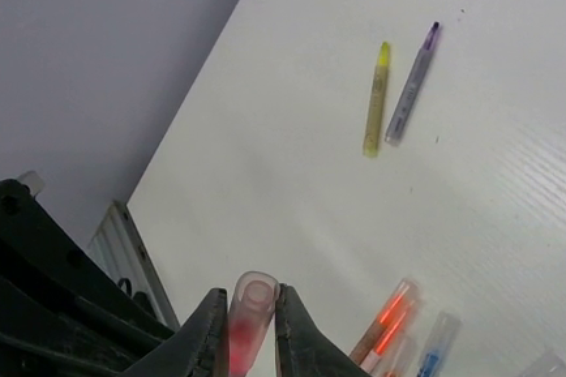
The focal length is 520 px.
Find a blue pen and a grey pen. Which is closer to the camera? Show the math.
Blue pen: pixel (447, 324), depth ≈ 36.3 cm
Grey pen: pixel (398, 121), depth ≈ 42.1 cm
Depths: 36.3 < 42.1
Closer: blue pen
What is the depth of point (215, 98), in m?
0.646
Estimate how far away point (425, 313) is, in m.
0.377
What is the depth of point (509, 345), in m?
0.329
